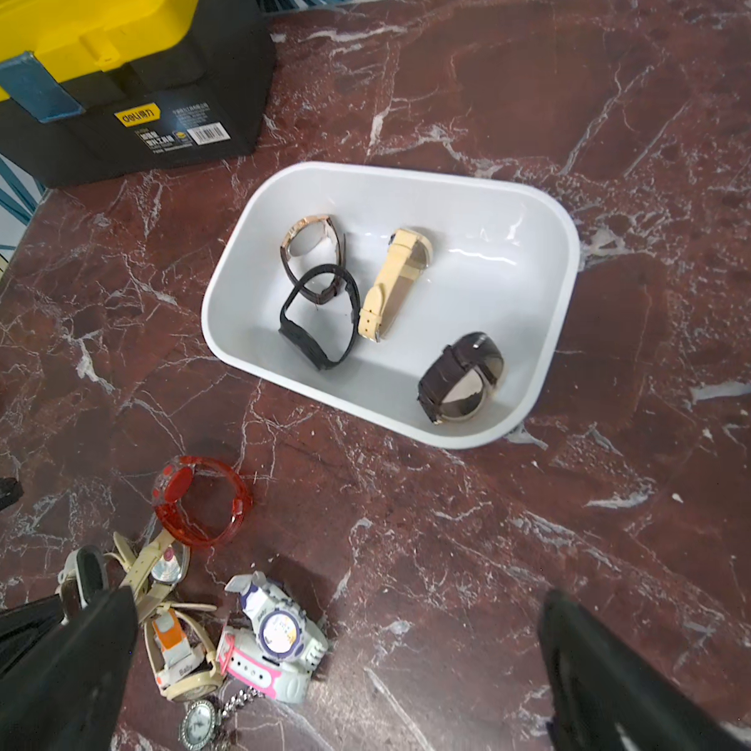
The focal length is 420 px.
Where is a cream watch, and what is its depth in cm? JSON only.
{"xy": [396, 286], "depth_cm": 33.2}
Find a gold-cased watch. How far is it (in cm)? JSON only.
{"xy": [310, 238], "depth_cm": 37.1}
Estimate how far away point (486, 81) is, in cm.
37.9
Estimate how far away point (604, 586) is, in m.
0.244
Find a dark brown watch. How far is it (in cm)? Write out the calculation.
Position in the image: (460, 376)
Edges: (429, 419), (491, 340)
Span in pixels = √((491 − 429)² + (419 − 340)²) = 100 px
Real span ≈ 6.1 cm
Depth = focal length × real span ÷ span in pixels = 420 × 6.1 ÷ 100 = 25.6 cm
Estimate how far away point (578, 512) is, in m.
0.259
